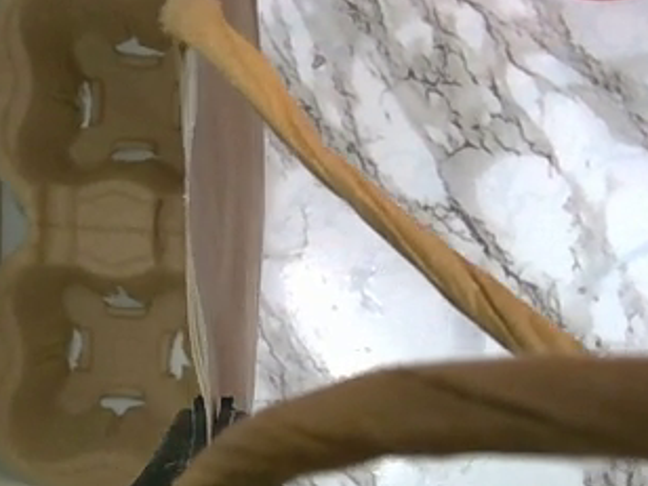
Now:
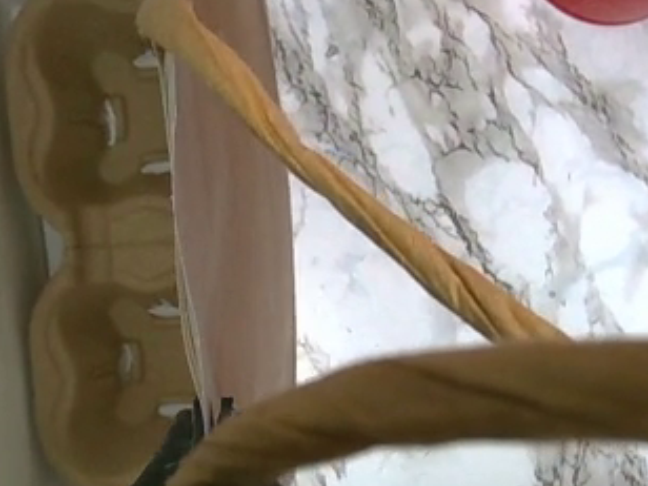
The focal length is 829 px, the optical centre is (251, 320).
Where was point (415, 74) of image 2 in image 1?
[409, 75]
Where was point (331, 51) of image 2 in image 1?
[317, 62]
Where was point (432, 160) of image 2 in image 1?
[437, 163]
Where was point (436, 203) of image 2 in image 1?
[446, 206]
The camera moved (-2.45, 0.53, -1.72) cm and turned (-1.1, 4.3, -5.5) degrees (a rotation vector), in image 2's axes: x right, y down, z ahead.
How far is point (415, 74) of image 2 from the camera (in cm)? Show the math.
In image 1: (409, 75)
Lens distortion: small
Corrected for the turn = (409, 75) rotated by (1.1, -4.3, 5.5) degrees = (369, 74)
Parallax in x = 369 - 415 = -46 px
Pixels from centre = 369 - 251 = 118 px
Depth = (focal length · move right - pixels from centre · move ahead) / parallax = (829 · (-2.45) - 118 · (-1.72)) / (-46) = (-2031.05 - (-202.96)) / (-46) = -1828.09 / (-46) = 39.7 cm
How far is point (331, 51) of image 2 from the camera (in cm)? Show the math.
In image 1: (317, 62)
Lens distortion: small
Corrected for the turn = (317, 62) rotated by (1.1, -4.3, 5.5) degrees = (280, 50)
Parallax in x = 280 - 331 = -51 px
Pixels from centre = 280 - 251 = 29 px
Depth = (focal length · move right - pixels from centre · move ahead) / parallax = (829 · (-2.45) - 29 · (-1.72)) / (-51) = (-2031.05 - (-49.88)) / (-51) = -1981.17 / (-51) = 38.8 cm
